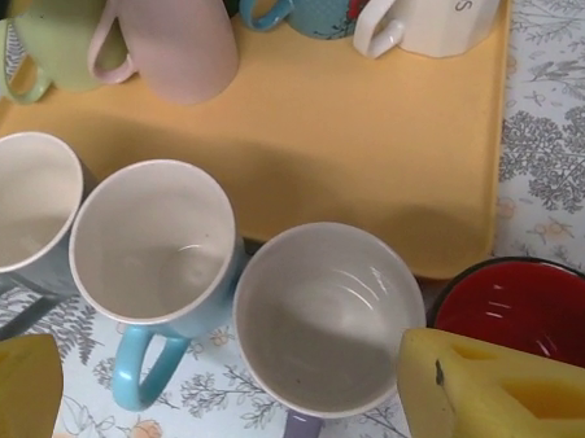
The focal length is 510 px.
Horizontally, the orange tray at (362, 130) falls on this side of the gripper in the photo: right
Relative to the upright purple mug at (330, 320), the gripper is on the left.
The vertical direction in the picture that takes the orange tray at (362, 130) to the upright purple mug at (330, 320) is down.
